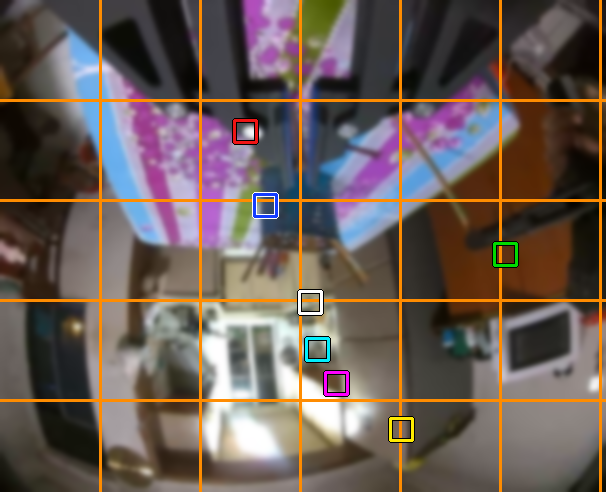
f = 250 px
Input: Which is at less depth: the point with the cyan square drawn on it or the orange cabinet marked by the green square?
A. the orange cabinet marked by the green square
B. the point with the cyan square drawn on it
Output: A
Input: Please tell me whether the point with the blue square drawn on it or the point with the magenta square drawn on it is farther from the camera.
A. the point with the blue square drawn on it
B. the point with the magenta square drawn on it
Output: B
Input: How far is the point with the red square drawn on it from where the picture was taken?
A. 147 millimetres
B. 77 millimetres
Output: B
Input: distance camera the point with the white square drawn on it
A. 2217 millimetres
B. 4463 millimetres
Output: A
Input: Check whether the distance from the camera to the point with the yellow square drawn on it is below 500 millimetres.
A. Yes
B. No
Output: B
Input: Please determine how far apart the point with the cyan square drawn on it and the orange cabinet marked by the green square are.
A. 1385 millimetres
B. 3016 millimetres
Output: B
